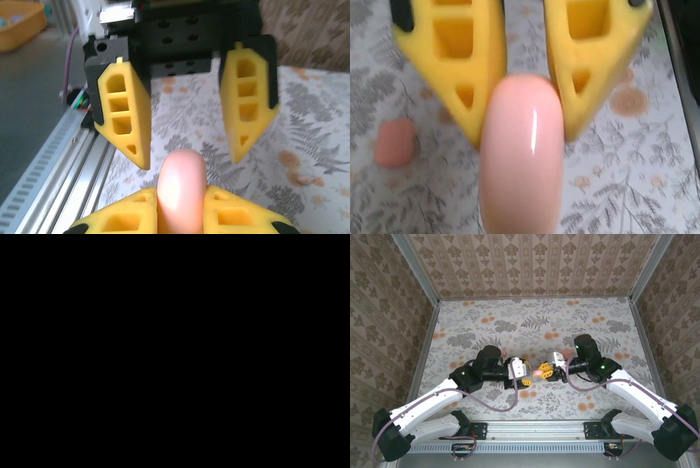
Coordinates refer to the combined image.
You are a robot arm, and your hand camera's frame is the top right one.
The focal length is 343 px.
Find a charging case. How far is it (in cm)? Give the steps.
Position in the image: (521, 159)
Edge pixels: (480, 160), (562, 163)
Size in the image = √((562 − 480)² + (163 − 160)²) = 82 px
Actual size ≈ 2.0 cm
Distance from the camera = focal length × actual size / size in the image = 343 × 2.0 / 82 = 8.4 cm
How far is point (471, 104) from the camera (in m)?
0.092
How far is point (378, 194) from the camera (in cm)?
37.1
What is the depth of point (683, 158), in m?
0.319
